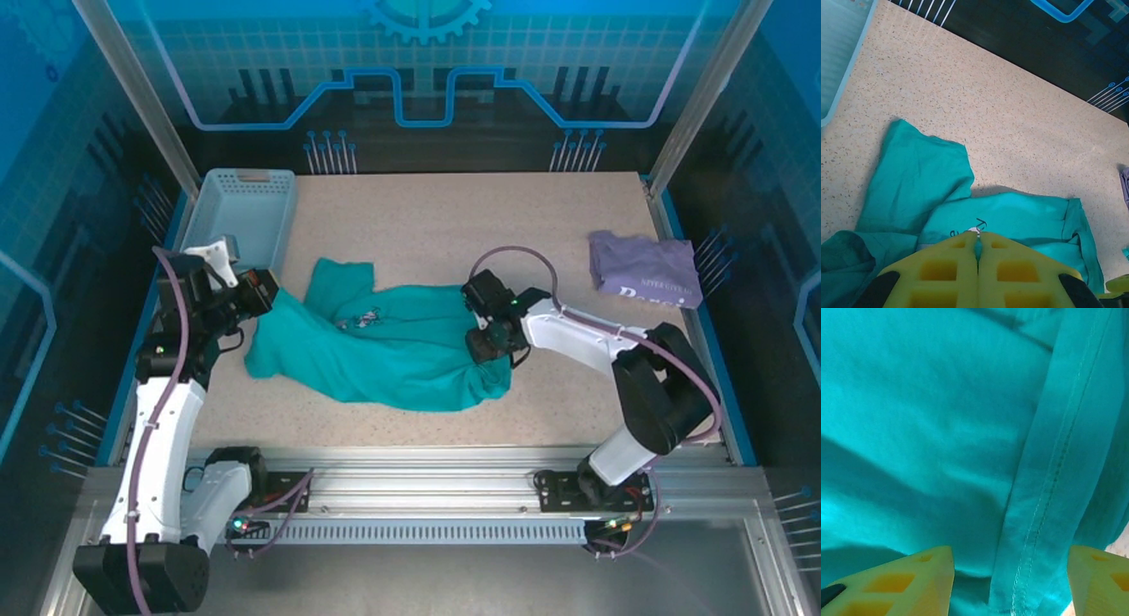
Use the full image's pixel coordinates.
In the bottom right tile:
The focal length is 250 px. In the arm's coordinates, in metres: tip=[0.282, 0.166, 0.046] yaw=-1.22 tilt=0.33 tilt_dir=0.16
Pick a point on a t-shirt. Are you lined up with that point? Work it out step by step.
T-shirt: at (929, 423)
Going straight down, the gripper lands at: (1007, 535)
Offset right in the image: about -0.031 m
Offset up in the image: about 0.050 m
Image right, in the arm's axes = (cos(yaw), sin(yaw)) = (cos(-1.22), sin(-1.22)) = (0.344, -0.939)
Image up, in the arm's axes = (-sin(yaw), cos(yaw)) = (0.939, 0.344)
Move = offset right * image right + offset up * image up = -0.031 * (0.344, -0.939) + 0.050 * (0.939, 0.344) = (0.036, 0.046) m
Target = tip + move = (0.282, 0.166) + (0.036, 0.046) = (0.318, 0.212) m
Length of the move = sqrt(0.036^2 + 0.046^2) = 0.058 m
Lined up (within 0.02 m)? 0.058 >= 0.02, so no
